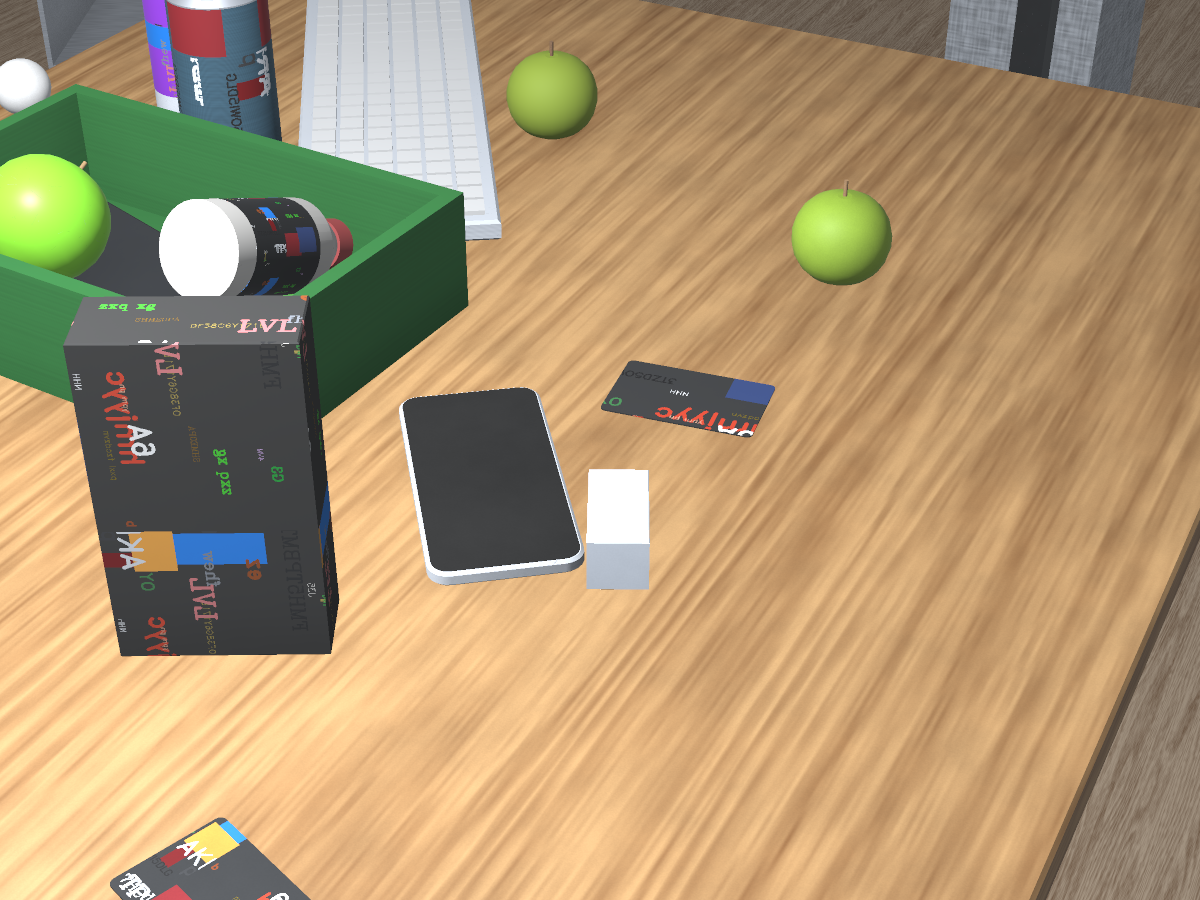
Q1. When you look at this photo, can you tell me which of the two, the ball at pixel (22, 84) or the card at pixel (689, 398), is positioned farther away from the camera that took it?
A1. The ball.

Q2. When you look at this photo, can you tell me which of the two, the keyboard at pixel (402, 96) or the spot at (20, 443), is positioned farther away from the camera that took it?
A2. The keyboard at pixel (402, 96).

Q3. When you look at this photo, can you tell me which of the two, the bottle at pixel (249, 246) or the spot at (217, 36), is positioned farther away from the camera that took it?
A3. The spot at (217, 36).

Q4. When you look at this photo, can you tell me which of the two, the spot at (769, 390) or the spot at (688, 191), is positioned farther away from the camera that took it?
A4. The spot at (688, 191).

Q5. When you look at this photo, can you tell me which of the two, the spot at (202, 19) or the spot at (222, 365), is positioned farther away from the camera that took it?
A5. The spot at (202, 19).

